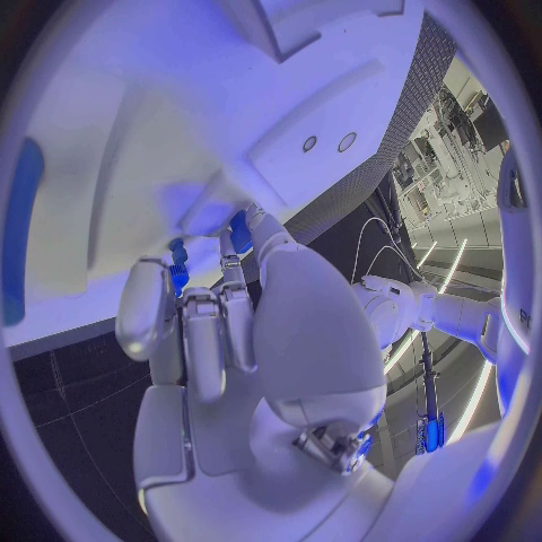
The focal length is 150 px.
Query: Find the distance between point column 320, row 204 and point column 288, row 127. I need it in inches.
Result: 8.4
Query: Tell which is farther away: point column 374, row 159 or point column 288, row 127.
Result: point column 374, row 159
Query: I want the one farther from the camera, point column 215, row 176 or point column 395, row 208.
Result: point column 395, row 208
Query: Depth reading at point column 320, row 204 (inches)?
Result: 10.6
